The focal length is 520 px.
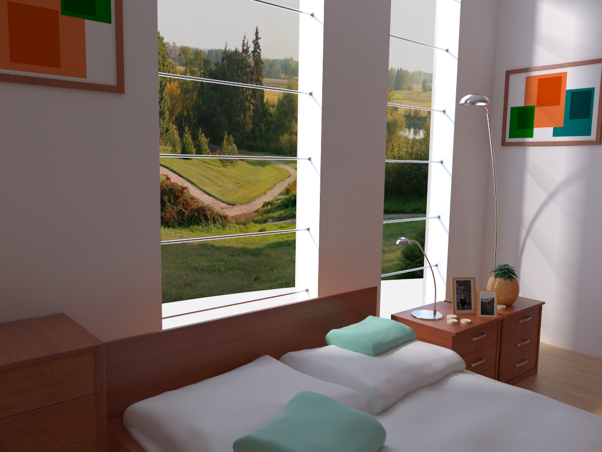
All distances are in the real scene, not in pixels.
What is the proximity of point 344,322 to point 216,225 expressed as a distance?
239 cm

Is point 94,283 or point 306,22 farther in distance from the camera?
point 306,22

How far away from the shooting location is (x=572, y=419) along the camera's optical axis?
1820mm

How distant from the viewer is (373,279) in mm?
3068

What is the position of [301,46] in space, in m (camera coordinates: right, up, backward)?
(0.00, 0.95, -2.75)

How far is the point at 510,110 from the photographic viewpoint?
3.61m

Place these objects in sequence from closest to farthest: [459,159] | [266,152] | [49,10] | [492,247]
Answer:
[49,10], [459,159], [492,247], [266,152]

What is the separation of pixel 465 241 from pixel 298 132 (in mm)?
1575

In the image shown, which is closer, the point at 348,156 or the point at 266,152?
the point at 348,156

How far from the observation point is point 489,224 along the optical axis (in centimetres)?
380

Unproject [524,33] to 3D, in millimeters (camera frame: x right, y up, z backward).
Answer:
(1507, 1293, -3512)

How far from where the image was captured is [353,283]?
2.96 m

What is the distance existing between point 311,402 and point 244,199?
3301 mm

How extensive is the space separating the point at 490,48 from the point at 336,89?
1549 mm

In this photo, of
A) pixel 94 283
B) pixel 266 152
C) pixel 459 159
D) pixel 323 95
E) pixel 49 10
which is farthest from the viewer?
pixel 266 152

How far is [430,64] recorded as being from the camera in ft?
17.7

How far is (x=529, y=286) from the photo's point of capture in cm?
360

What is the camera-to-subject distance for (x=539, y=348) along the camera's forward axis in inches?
136

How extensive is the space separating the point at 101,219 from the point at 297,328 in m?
0.97

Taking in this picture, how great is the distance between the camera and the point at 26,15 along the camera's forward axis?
176 cm

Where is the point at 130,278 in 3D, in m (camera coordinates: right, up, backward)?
(-0.69, -0.21, -2.09)

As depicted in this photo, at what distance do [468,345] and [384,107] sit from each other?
138cm
